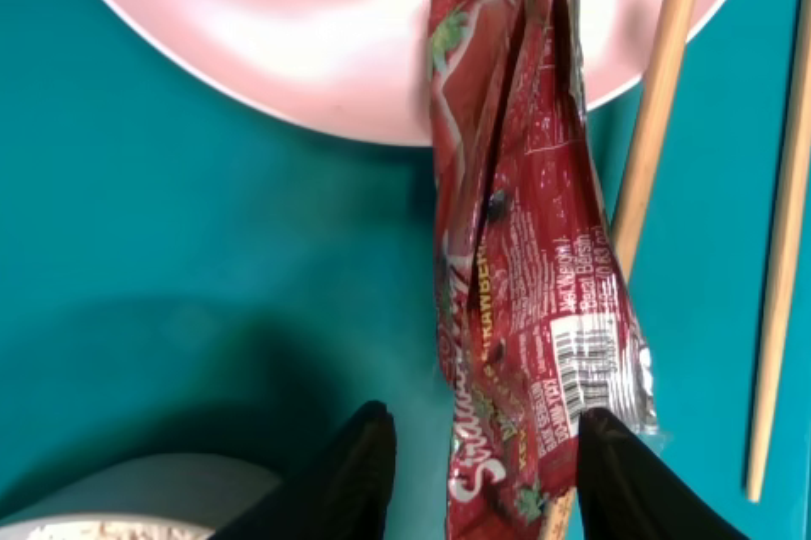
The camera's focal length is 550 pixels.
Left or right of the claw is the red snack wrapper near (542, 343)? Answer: Should be right.
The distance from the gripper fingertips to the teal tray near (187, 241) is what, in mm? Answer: It measures 102mm.
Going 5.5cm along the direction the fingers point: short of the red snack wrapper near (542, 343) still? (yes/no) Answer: No.
